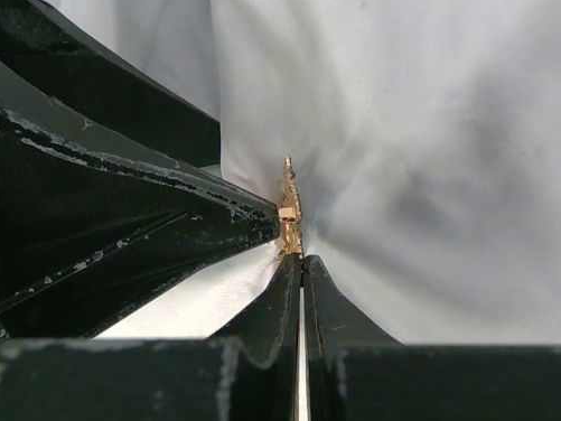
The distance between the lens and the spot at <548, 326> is 13 centimeters.
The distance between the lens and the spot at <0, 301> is 10 centimeters.
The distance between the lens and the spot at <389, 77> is 14 centimeters.
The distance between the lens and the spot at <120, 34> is 19 centimeters.
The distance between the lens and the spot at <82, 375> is 3 centimeters.
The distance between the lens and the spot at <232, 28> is 16 centimeters.
